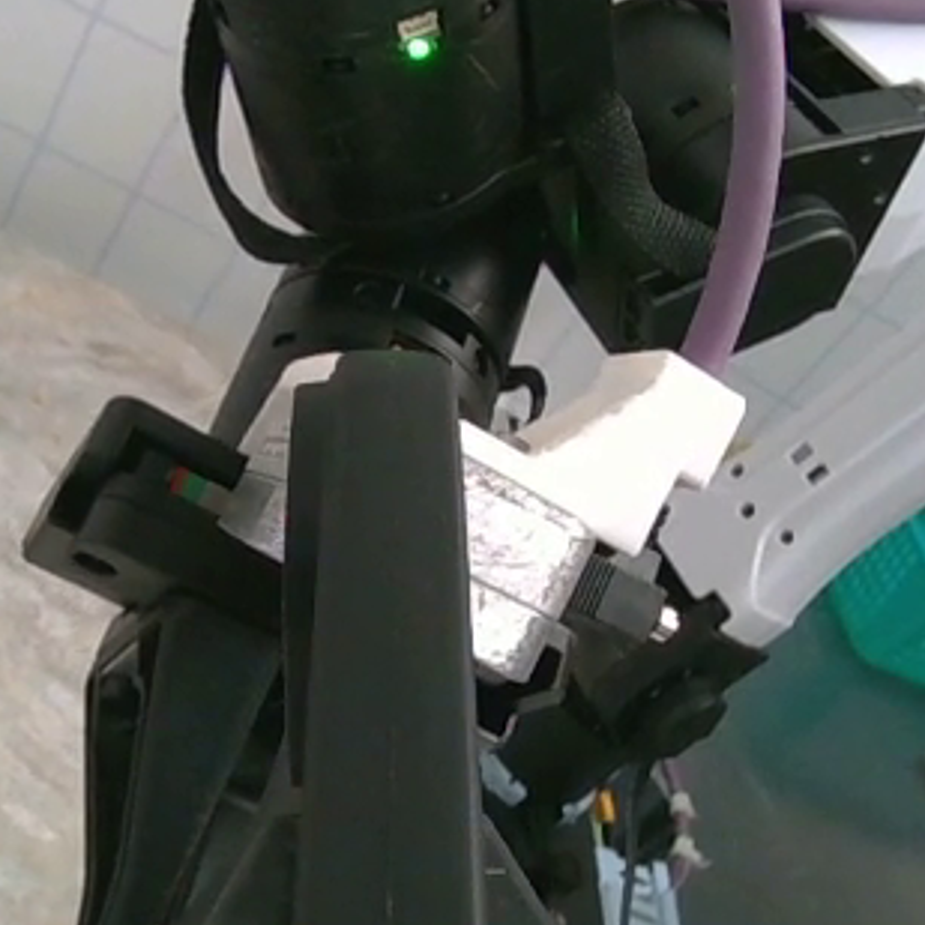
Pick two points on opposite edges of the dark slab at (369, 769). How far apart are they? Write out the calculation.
Actual size ≈ 1.1 cm
Opposite edges: (300, 769), (474, 769)
Apparent size = 474 − 300 = 174 px
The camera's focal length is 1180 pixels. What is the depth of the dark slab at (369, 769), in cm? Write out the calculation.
Depth = focal length × actual size / apparent size = 1180 × 1.1 / 174 = 7.5 cm
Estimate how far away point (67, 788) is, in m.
0.437
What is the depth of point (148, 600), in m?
0.210
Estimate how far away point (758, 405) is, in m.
0.776
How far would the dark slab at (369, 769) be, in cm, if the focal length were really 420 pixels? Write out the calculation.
Depth = focal length × actual size / apparent size = 420 × 1.1 / 174 = 2.7 cm
